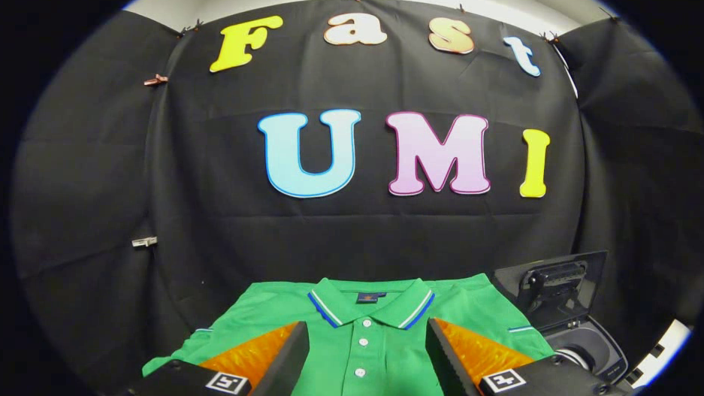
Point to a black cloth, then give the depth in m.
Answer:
(364, 241), 0.837 m

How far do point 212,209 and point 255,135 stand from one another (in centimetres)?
34.8

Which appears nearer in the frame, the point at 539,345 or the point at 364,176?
the point at 539,345

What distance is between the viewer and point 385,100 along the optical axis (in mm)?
772

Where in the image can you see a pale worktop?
(664,354)

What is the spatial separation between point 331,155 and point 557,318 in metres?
0.86

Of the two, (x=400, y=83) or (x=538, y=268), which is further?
(x=400, y=83)

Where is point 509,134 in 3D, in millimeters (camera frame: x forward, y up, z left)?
(768, 296, -587)

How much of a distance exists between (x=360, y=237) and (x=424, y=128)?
19.00 inches

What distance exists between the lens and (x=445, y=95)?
76.2cm

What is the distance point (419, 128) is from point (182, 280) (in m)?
1.18

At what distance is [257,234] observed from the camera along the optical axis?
836 mm

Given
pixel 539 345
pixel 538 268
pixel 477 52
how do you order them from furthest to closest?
pixel 477 52, pixel 538 268, pixel 539 345

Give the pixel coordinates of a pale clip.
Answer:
[144, 241]

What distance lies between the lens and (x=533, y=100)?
2.419ft

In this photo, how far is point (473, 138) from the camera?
0.78m

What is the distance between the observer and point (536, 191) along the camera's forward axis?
2.581 feet

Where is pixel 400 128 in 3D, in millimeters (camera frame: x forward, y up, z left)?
(786, 272, -159)

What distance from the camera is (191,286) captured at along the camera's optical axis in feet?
2.78

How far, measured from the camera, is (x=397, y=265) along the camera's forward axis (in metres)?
0.84
